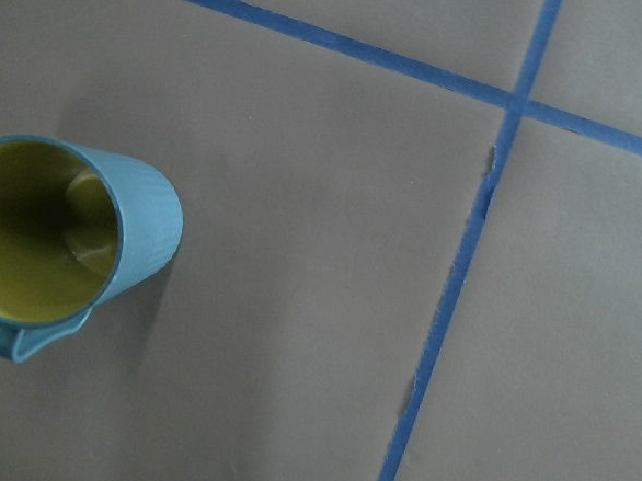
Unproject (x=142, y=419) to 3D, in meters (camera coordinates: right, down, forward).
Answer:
(-0.113, 0.113, 0.326)

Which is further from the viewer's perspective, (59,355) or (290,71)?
(59,355)

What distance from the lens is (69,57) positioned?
30.4 cm

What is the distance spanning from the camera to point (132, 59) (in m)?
0.303

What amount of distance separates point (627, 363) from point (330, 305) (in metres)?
0.192

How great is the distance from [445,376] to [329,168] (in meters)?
0.150

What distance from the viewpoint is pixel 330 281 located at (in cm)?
31.5

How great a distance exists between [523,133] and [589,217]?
67 millimetres

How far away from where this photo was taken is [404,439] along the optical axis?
0.324 meters

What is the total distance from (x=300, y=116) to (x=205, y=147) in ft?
0.199

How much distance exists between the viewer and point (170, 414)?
32.6cm

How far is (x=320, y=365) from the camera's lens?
0.321 m

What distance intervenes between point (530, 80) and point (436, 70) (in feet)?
0.187

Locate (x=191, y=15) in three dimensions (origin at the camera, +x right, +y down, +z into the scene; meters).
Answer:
(-0.077, -0.133, 0.300)

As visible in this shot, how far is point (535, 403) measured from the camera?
0.321 meters

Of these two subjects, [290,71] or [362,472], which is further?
[362,472]

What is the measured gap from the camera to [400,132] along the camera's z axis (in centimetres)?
30.5

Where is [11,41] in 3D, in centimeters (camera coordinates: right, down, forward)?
(-18.4, -11.9, 30.3)

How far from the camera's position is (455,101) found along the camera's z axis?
0.991 ft

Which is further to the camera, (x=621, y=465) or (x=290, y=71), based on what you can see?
(x=621, y=465)

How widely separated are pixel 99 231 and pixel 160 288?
5.0 cm
